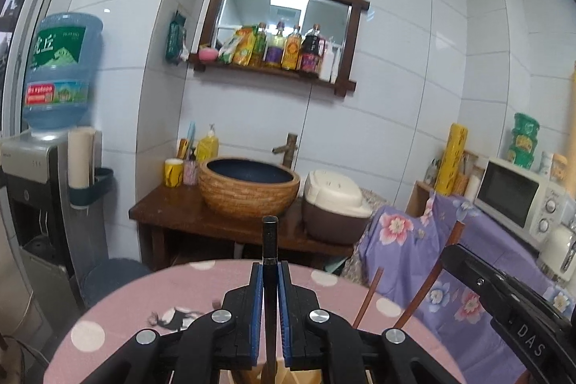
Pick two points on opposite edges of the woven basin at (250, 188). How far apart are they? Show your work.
Physical size ≈ 35.5 cm
Edges: (196, 181), (296, 197)
Apparent size = √((296 − 196)² + (197 − 181)²) = 101 px
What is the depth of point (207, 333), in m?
0.067
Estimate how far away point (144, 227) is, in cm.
87.0
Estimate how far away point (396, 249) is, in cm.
76.1
